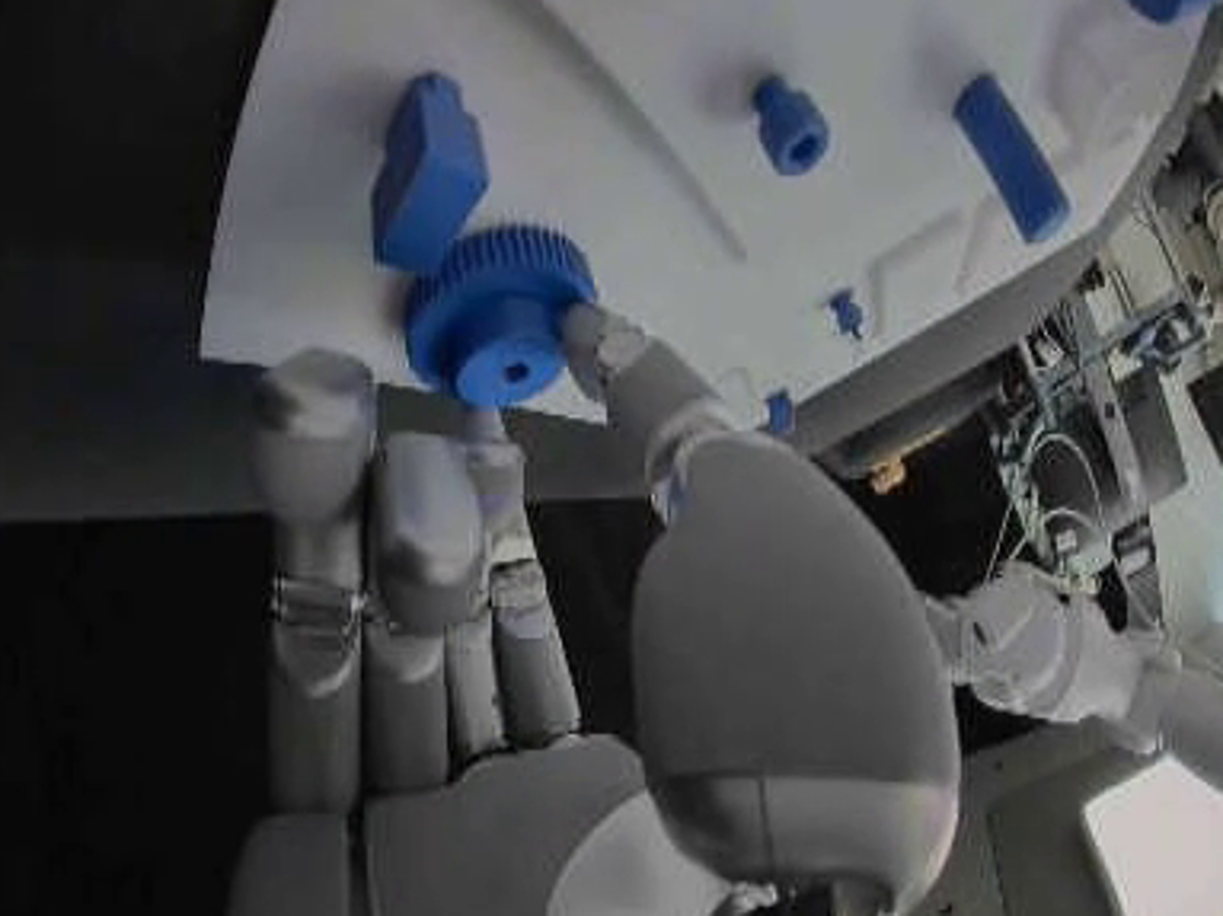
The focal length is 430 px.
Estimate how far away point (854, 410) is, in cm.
49.2
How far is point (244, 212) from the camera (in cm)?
7.0
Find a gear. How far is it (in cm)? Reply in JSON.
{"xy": [499, 311], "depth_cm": 11.6}
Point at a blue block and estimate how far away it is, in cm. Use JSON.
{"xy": [423, 164], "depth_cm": 5.5}
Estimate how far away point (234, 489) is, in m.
0.176
